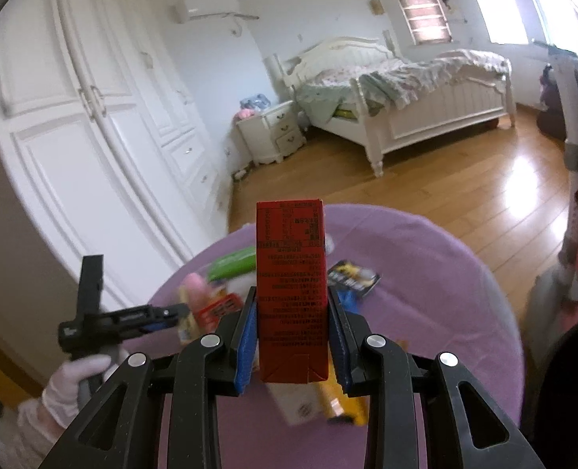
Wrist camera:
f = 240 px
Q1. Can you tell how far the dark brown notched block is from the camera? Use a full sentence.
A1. There isn't a dark brown notched block in this view.

